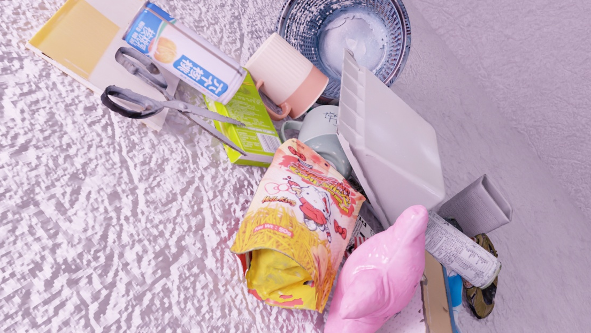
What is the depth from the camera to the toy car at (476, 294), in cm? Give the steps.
Opposite edges: (483, 233), (479, 318)
True size across the view ≈ 14.9 cm
Size in the image = √((483 - 479)² + (318 - 233)²) = 85 px
Focal length ≈ 490 px
Depth = focal length × true size / size in the image = 490 × 14.9 / 85 = 85.9 cm
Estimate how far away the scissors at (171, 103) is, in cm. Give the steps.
Opposite edges: (109, 85), (247, 154)
True size across the view ≈ 16.6 cm
Size in the image = √((247 - 109)² + (154 - 85)²) = 154 px
Depth = focal length × true size / size in the image = 490 × 16.6 / 154 = 52.8 cm
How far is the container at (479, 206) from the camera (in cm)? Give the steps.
Opposite edges: (441, 216), (490, 180)
True size across the view ≈ 11.9 cm
Size in the image = √((490 - 441)² + (216 - 180)²) = 61 px
Depth = focal length × true size / size in the image = 490 × 11.9 / 61 = 95.6 cm
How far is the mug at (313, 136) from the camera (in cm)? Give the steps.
Opposite edges: (337, 106), (337, 171)
True size across the view ≈ 9.1 cm
Size in the image = 171 - 106 = 65 px
Depth = focal length × true size / size in the image = 490 × 9.1 / 65 = 68.6 cm
